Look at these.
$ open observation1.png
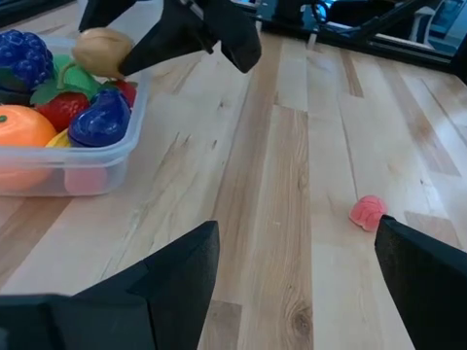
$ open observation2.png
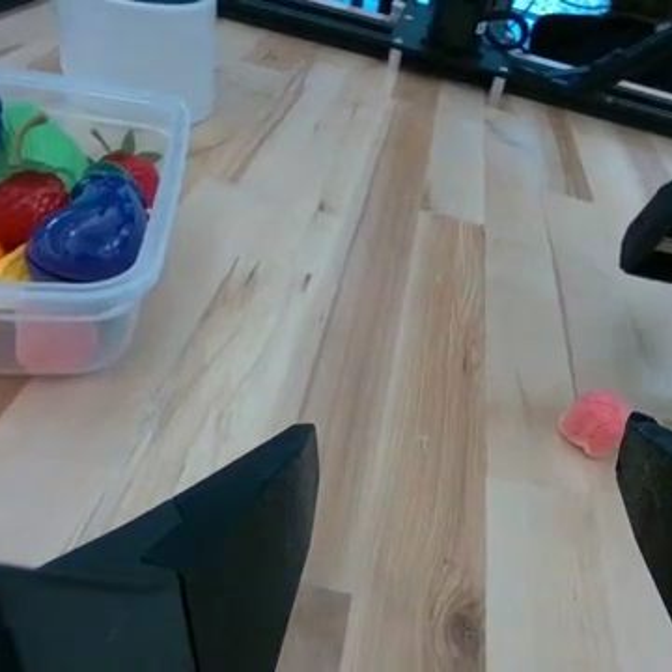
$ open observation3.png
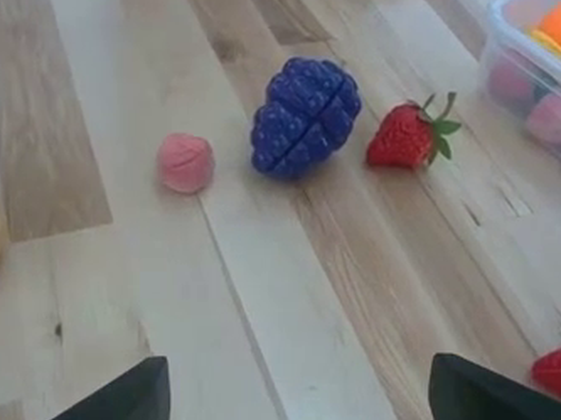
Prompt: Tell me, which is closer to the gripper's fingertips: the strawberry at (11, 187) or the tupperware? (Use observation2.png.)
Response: The tupperware

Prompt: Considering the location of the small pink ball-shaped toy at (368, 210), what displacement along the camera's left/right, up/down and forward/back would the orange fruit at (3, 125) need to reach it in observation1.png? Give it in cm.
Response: 24.5 centimeters to the right; 5.8 centimeters down; 6.0 centimeters forward

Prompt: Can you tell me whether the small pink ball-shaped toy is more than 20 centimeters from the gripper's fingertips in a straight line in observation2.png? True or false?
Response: False

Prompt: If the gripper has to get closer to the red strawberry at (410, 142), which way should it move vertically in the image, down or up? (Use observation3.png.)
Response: Up

